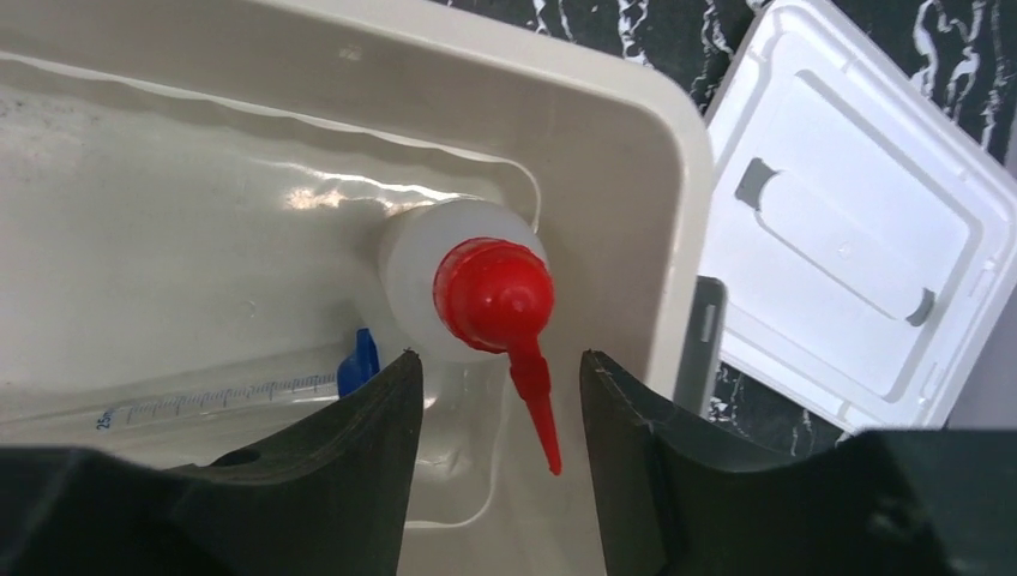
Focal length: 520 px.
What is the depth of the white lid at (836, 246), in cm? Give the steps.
True size ≈ 22.4 cm
Edges: (767, 383), (916, 91)
Size in the image = √((916 - 767)² + (383 - 91)²) = 328 px
Depth = focal length × true size / size in the image = 520 × 22.4 / 328 = 35.5 cm
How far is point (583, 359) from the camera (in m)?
0.135
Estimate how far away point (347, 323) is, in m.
0.269
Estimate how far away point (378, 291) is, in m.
0.272
